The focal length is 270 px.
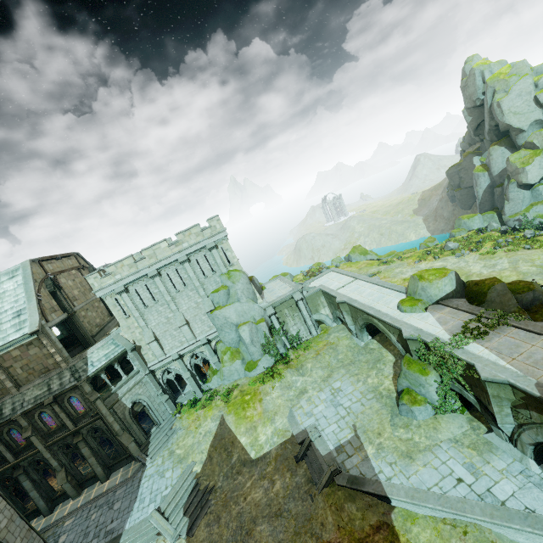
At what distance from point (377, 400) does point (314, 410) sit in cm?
497

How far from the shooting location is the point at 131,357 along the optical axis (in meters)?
27.2

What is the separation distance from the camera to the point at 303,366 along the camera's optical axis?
89.9 feet

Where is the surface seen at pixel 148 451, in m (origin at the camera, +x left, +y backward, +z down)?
(11.50, -25.30, 16.80)

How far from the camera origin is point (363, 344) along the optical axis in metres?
26.6

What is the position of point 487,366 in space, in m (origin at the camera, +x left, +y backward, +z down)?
(-10.28, -12.93, 4.51)

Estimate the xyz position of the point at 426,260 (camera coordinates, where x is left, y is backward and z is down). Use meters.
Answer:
(-21.10, -37.00, -1.45)

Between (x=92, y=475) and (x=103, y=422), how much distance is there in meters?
4.99

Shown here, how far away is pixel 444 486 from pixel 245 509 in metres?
12.2

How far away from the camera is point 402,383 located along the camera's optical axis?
60.0 feet

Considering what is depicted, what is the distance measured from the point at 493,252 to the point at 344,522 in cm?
3143

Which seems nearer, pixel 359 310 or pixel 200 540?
pixel 200 540

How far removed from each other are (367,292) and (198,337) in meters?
17.8

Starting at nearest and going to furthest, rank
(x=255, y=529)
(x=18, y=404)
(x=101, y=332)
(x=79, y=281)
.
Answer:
(x=255, y=529), (x=18, y=404), (x=101, y=332), (x=79, y=281)

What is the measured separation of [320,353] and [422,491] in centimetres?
1472

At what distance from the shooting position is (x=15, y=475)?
22.7 m

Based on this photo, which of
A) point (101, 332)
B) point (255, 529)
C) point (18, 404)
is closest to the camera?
point (255, 529)

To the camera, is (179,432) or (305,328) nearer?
(179,432)

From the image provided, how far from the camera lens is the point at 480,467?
44.9ft

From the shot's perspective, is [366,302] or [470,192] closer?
[366,302]

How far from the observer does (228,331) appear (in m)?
28.1

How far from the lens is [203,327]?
2884cm

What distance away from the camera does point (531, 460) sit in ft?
42.5
